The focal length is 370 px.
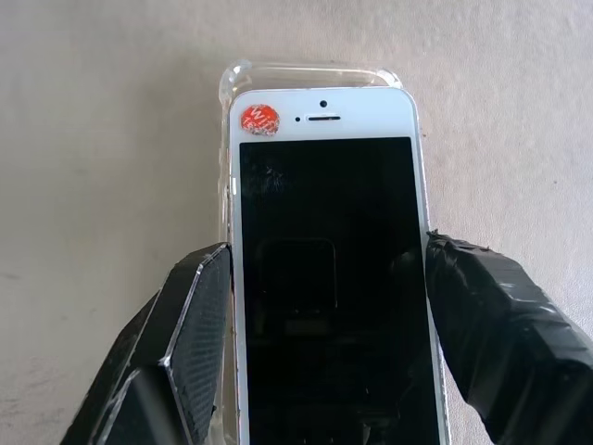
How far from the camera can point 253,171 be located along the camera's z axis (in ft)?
0.344

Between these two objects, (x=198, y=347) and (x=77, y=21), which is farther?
(x=77, y=21)

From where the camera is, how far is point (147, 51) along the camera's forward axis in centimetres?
12.2

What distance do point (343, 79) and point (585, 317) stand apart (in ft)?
0.372

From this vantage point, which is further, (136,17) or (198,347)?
(136,17)

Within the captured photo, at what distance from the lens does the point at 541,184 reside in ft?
0.412

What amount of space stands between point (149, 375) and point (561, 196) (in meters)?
0.139

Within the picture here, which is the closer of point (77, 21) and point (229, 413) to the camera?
point (229, 413)

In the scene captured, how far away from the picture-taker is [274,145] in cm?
10.7

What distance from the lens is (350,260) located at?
9.9 centimetres

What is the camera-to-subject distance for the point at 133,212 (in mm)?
114

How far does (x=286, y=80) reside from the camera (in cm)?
12.3

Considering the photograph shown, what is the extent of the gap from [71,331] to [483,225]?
0.442 ft

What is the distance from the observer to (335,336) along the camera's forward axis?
0.313ft

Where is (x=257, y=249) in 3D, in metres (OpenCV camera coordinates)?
(-0.010, 0.008, 0.102)

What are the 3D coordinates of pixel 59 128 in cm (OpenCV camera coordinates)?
(-7.5, -3.0, 11.6)

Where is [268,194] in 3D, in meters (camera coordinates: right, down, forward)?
(-0.007, -0.008, 0.103)

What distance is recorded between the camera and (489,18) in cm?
13.4

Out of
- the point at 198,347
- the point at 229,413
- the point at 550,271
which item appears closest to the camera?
the point at 198,347

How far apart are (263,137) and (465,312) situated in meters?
0.070

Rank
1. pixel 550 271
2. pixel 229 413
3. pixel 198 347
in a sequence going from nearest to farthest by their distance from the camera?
pixel 198 347 < pixel 229 413 < pixel 550 271

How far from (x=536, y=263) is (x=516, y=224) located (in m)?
0.014

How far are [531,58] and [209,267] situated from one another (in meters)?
0.138
